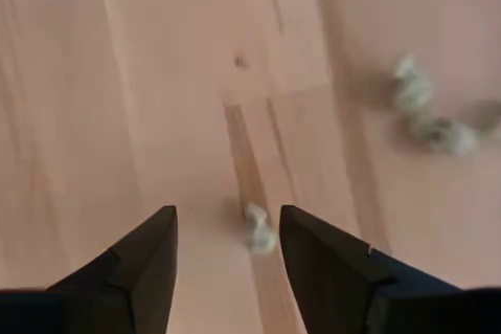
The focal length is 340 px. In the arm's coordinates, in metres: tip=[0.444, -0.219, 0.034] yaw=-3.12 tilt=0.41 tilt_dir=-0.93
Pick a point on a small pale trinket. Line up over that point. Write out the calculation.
Small pale trinket: at (257, 227)
Where the gripper would land: (247, 204)
Offset right in the picture ≈ 0.004 m
Offset up in the picture ≈ -0.009 m
Picture right, in the arm's axes = (cos(yaw), sin(yaw)) = (cos(-3.12), sin(-3.12)) = (-1.000, -0.022)
Picture up, in the arm's axes = (-sin(yaw), cos(yaw)) = (0.022, -1.000)
Move = offset right · picture right + offset up · picture up = 0.004 · (-1.000, -0.022) + (-0.009) · (0.022, -1.000) = (-0.004, 0.009) m
New position = tip + move = (0.444, -0.219) + (-0.004, 0.009) = (0.440, -0.210) m
Distance to move = √((-0.004)² + 0.009²) = 0.010 m
Lined up to begin with (within 0.02 m)? 0.010 < 0.02, so yes
